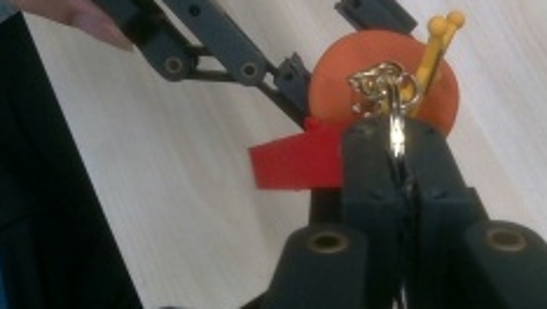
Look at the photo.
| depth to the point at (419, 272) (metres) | 0.08 |
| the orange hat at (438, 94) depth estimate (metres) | 0.13 |
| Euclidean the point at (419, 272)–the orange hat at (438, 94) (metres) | 0.07 |
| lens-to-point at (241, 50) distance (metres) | 0.15 |
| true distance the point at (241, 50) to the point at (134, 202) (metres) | 0.15 |
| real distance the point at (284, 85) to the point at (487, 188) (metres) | 0.13 |
